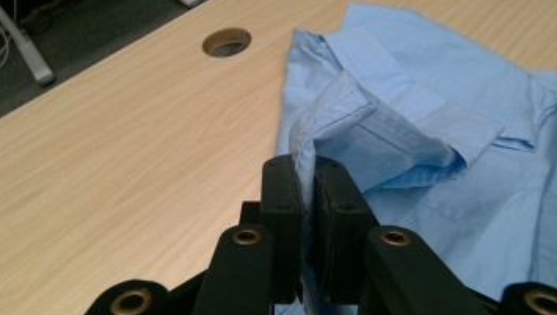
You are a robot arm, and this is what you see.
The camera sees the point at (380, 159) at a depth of 6.5 in.
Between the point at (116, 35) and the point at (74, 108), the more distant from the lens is the point at (116, 35).
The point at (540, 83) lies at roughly 10.1 in from the camera.
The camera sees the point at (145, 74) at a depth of 12.7 in.
